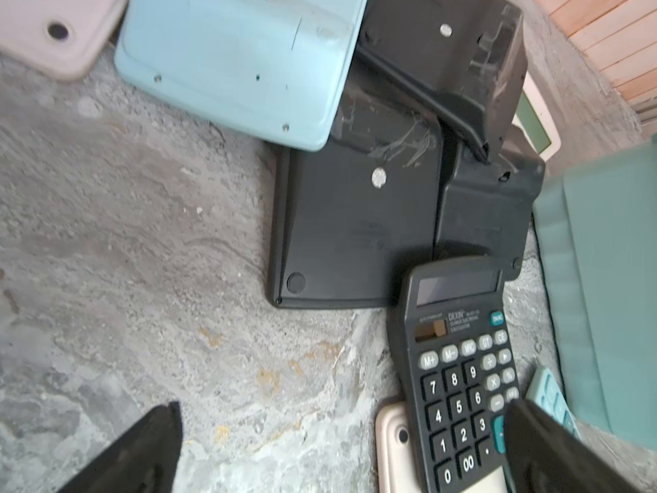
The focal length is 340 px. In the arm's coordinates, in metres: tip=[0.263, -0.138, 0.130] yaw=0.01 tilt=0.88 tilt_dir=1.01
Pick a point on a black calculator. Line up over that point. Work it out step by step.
Black calculator: pixel (447, 329)
Going straight down, the gripper lands at: (228, 363)
Error right in the picture ≈ 0.148 m
Error up in the picture ≈ 0.015 m
Picture right, in the arm's axes = (cos(yaw), sin(yaw)) = (cos(0.01), sin(0.01)) = (1.000, 0.010)
Picture up, in the arm's axes = (-sin(yaw), cos(yaw)) = (-0.010, 1.000)
Move = error right · picture right + error up · picture up = 0.148 · (1.000, 0.010) + 0.015 · (-0.010, 1.000) = (0.148, 0.016) m
Goal = tip + move = (0.263, -0.138) + (0.148, 0.016) = (0.411, -0.122) m
Distance to move = √(0.148² + 0.016²) = 0.149 m
Lined up to begin with (within 0.02 m)? 0.149 ≥ 0.02, so no
